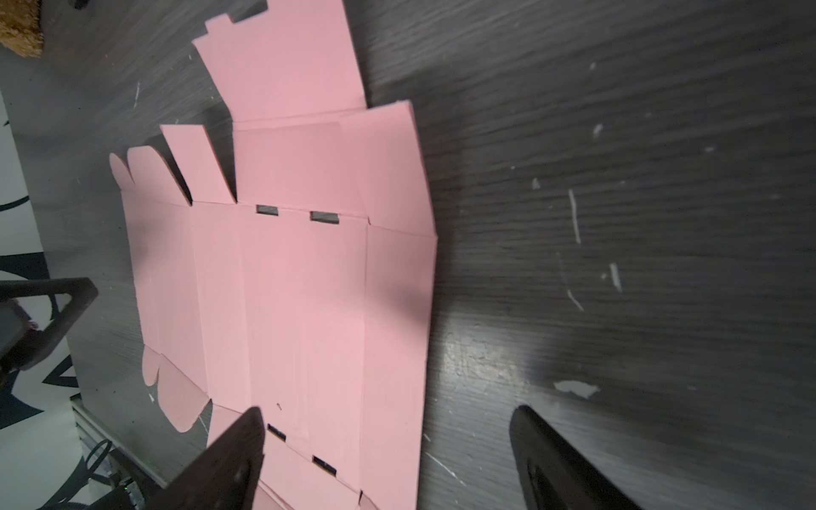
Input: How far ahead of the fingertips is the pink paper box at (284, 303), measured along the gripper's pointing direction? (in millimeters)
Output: ~77 millimeters
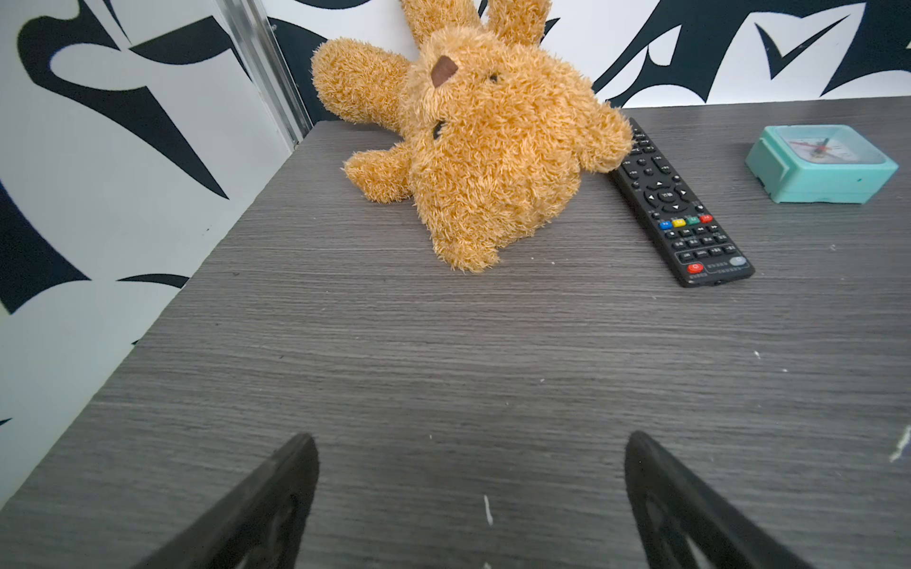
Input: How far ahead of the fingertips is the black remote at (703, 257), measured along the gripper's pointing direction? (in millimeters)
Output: ~124 millimeters
